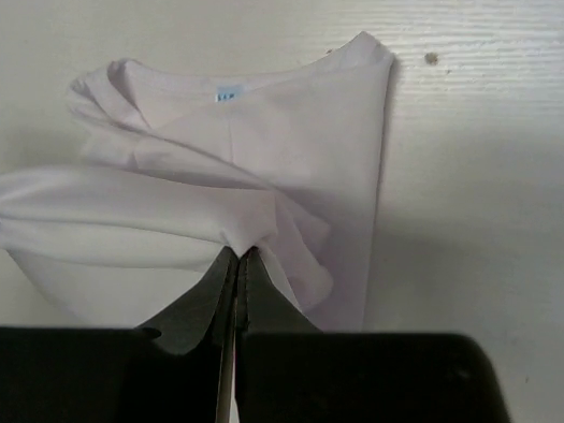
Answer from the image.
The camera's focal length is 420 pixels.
The spot at pixel (347, 267) to the spot at pixel (522, 343), how far, in inches?
4.0 inches.
The spot at pixel (490, 275) to the spot at pixel (140, 74), how far, in inches?
10.2 inches.
The spot at pixel (268, 85) to the spot at pixel (488, 219), how far, in inches?
5.7 inches.
the spot at pixel (347, 267) further than 7.8 inches from cam
(yes/no)
Yes.
